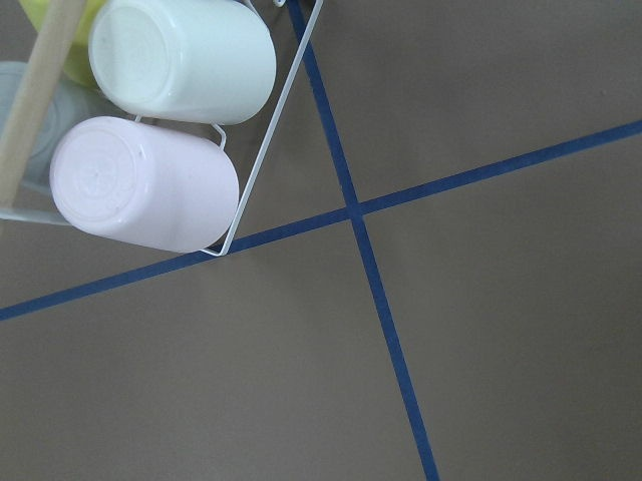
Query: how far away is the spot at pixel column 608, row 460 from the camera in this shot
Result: From where the picture was taken, the spot at pixel column 608, row 460 is about 353mm away.
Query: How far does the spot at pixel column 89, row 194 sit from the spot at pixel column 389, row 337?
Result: The 3D distance between the spot at pixel column 389, row 337 and the spot at pixel column 89, row 194 comes to 241mm.
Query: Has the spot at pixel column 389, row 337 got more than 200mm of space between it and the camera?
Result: Yes.
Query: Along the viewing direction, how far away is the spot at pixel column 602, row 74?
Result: The camera is separated from the spot at pixel column 602, row 74 by 355mm.
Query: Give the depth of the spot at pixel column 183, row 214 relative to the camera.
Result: From the look of it, the spot at pixel column 183, row 214 is 252mm from the camera.
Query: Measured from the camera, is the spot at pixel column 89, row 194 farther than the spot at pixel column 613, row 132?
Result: No.
